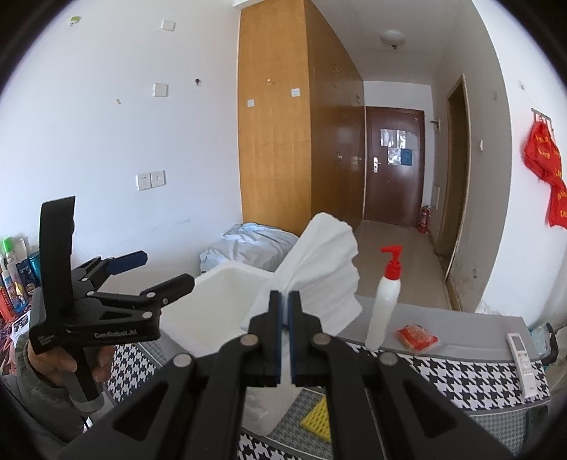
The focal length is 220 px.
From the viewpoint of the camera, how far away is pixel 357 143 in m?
2.63

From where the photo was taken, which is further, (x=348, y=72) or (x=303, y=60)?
(x=348, y=72)

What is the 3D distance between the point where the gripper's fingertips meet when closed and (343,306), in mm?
50

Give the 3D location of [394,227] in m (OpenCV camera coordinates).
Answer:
(1.863, -0.223, 3.307)

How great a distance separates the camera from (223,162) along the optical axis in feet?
4.69

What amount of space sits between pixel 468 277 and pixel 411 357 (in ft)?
4.83

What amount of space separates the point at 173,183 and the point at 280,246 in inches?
30.21

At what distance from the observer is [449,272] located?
1.66m

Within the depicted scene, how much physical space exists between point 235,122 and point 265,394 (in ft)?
5.46

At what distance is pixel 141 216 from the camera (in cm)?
96.7

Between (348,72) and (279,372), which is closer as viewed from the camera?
(279,372)

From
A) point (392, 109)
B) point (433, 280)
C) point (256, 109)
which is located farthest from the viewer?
point (392, 109)

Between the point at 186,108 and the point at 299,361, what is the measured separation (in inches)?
55.87

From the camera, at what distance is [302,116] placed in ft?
4.03

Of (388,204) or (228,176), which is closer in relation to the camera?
(228,176)

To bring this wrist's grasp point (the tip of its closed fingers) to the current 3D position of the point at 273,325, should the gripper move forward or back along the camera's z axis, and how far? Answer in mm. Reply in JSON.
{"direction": "back", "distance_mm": 41}

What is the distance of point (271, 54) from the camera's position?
1124mm

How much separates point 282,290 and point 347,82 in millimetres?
2653

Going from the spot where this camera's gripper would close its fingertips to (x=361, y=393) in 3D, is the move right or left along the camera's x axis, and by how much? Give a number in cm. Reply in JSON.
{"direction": "right", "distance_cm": 2.3}

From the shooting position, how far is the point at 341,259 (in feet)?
0.53

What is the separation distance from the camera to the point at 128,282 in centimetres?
93.9

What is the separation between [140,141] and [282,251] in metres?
1.06

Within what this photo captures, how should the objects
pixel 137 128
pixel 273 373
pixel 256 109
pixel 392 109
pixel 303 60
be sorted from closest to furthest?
pixel 273 373 → pixel 137 128 → pixel 303 60 → pixel 256 109 → pixel 392 109

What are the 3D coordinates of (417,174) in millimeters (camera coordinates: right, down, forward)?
(2220, -1106, 3000)

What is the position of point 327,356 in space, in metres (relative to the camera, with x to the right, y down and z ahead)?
(0.016, 0.042, 0.070)

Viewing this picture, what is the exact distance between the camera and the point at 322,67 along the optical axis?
1261 mm

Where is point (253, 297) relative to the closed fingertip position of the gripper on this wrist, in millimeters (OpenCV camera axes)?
(-50, 54, 207)
